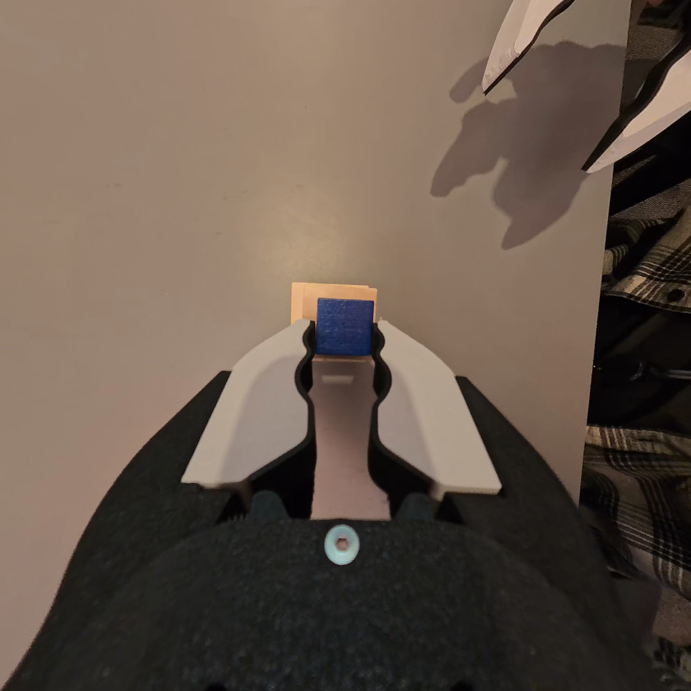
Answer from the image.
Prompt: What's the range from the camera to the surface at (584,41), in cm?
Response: Measured from the camera, the surface at (584,41) is 24.4 centimeters away.

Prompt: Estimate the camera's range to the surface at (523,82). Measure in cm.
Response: In this image, the depth of the surface at (523,82) is roughly 24.2 centimeters.

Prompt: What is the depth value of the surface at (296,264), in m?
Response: Along the camera's viewing axis, the surface at (296,264) is 0.235 meters out.

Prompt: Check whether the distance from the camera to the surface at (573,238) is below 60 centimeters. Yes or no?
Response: Yes

